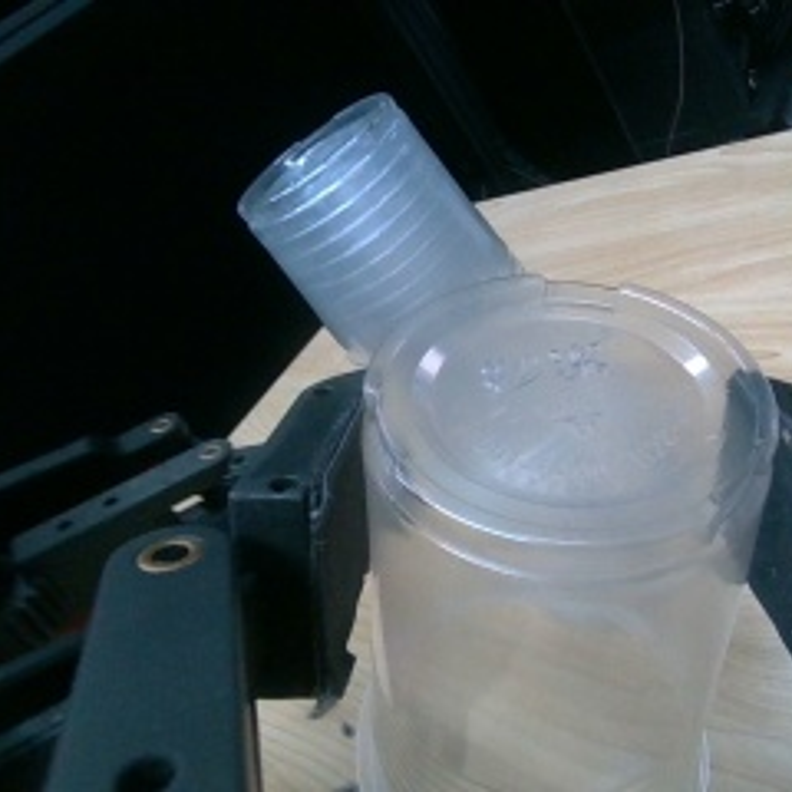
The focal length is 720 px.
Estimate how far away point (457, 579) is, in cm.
7.8
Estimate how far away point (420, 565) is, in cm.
8.1
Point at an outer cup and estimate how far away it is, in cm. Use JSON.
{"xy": [572, 417], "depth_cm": 8.6}
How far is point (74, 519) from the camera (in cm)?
15.6
